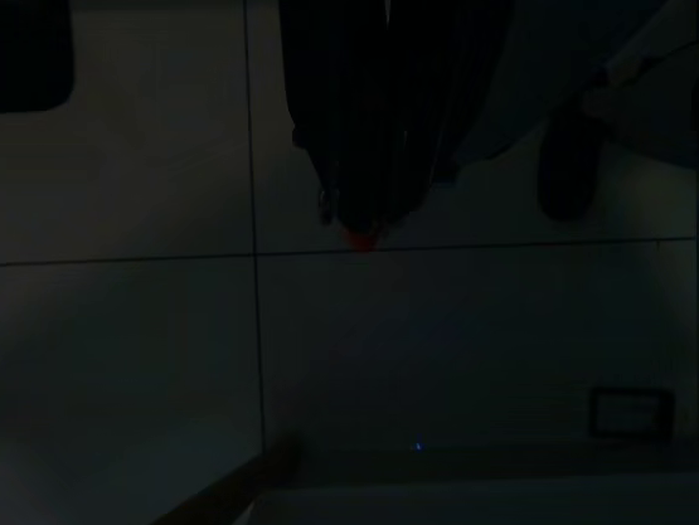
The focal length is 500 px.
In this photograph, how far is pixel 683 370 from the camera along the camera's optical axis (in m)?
0.680

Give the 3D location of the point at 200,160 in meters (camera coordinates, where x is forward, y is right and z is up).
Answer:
(0.656, -0.197, 0.134)

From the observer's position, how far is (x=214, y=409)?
0.666 metres

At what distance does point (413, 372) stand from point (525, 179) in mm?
294

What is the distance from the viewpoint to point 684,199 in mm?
675

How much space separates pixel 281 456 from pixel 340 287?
0.738ft

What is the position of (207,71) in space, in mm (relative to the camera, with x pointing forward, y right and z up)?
(651, -186, 249)

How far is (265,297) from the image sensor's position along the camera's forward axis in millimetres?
663

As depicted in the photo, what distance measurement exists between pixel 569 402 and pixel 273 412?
40.0 cm

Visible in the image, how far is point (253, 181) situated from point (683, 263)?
578 mm

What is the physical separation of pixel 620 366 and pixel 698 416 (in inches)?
4.96

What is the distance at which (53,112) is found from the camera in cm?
64.8

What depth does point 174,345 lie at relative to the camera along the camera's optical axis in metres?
0.660

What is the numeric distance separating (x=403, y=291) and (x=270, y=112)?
29.3 centimetres

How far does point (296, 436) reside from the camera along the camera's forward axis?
0.672 m

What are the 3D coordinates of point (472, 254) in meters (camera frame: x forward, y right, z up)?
(0.669, 0.162, 0.009)

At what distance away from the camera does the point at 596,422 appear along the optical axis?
0.677 metres

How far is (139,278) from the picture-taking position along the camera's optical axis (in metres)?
0.654
